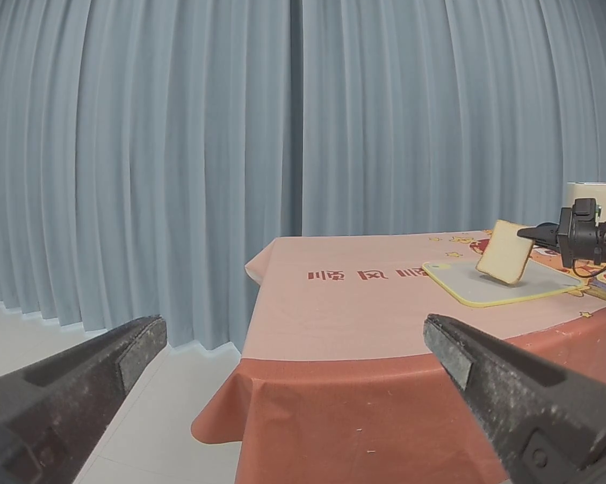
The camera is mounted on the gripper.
From this vantage point, how far off is the spot at pixel column 416, row 410? -> 0.26 metres
The spot at pixel column 436, row 263 or the spot at pixel column 184, row 264, which one's closer? -> the spot at pixel column 436, row 263
How far is the spot at pixel column 406, row 107 from me, looking through this camera? -> 1.21 metres
Which lies at a shorter distance from the camera: the spot at pixel column 122, row 298 or the spot at pixel column 244, row 100? -> the spot at pixel column 244, row 100
In three-dimensional space, how far apart are the spot at pixel column 244, row 100 and the spot at pixel column 122, row 298? -> 1.23 metres
Let me know the depth of the spot at pixel column 335, row 159. -> 1.25 metres
